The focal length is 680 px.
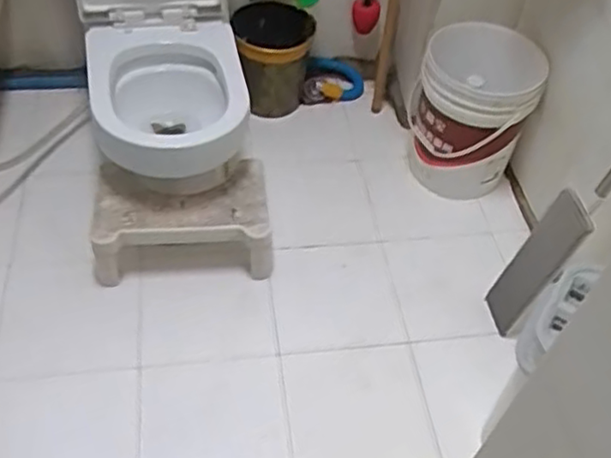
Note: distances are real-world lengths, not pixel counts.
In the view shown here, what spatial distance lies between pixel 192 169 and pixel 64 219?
0.44 metres

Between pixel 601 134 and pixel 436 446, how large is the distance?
2.742 feet

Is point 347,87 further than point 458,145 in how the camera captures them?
Yes

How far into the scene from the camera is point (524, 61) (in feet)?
5.79

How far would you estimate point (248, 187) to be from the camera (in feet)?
5.36

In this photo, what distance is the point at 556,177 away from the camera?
1709mm

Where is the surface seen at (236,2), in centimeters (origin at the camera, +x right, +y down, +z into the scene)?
(-21.1, -69.6, 209.0)

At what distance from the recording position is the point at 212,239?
1.60 meters

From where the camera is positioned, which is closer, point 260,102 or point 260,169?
point 260,169

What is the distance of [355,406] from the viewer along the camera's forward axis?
1.53m

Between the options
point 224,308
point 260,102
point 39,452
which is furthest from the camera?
point 260,102

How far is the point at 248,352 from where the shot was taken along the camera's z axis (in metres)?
1.52

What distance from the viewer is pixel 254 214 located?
1.62 metres

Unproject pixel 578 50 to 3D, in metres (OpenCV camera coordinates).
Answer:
(0.664, -0.434, 1.640)

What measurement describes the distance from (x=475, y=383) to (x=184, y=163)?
0.83m

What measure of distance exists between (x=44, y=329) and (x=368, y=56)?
140.6cm

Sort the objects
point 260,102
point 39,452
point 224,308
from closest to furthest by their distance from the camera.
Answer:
point 39,452 < point 224,308 < point 260,102

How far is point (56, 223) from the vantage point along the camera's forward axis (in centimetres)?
176.2

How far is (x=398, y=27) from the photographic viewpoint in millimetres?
2134

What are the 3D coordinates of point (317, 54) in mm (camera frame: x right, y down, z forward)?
(41, -600, 2327)

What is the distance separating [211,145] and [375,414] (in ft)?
2.31

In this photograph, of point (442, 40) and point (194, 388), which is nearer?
point (194, 388)

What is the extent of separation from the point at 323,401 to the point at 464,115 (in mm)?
808
